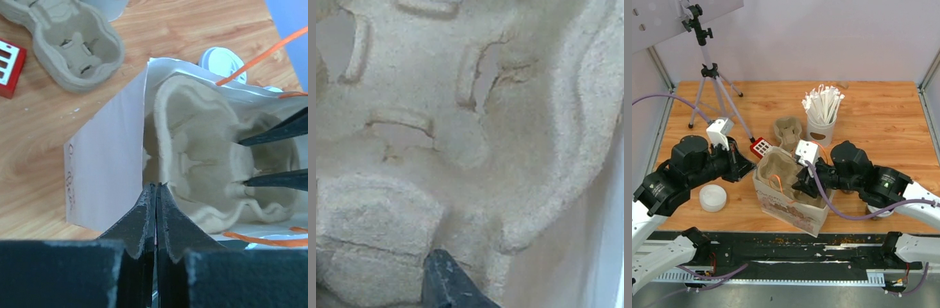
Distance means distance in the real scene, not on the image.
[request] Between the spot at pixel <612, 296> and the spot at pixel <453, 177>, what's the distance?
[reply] 53mm
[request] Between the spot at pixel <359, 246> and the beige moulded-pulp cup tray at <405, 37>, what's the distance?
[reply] 70mm
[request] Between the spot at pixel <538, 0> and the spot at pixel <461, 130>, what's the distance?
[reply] 43mm
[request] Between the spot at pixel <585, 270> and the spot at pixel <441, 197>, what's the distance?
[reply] 39mm
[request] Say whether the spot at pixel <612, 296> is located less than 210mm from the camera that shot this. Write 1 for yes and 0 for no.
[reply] 1
